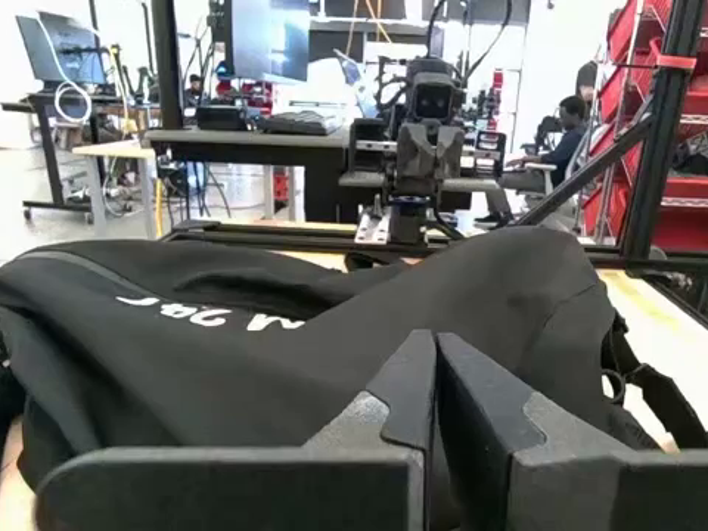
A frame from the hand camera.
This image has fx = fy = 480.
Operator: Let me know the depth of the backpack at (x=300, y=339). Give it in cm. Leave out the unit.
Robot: 28.0
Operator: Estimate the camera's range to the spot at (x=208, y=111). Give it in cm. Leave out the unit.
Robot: 114.2
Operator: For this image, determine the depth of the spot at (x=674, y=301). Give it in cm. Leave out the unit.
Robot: 60.0
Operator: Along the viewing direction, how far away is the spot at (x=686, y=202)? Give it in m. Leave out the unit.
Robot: 1.773
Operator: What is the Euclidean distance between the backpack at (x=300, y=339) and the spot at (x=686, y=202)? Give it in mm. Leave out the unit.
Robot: 2030
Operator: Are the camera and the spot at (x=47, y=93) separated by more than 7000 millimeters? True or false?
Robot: False
